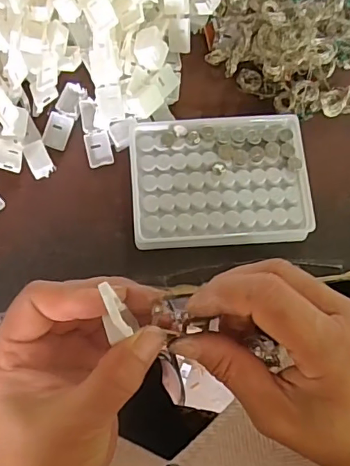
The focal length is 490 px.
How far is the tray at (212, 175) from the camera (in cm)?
37.3
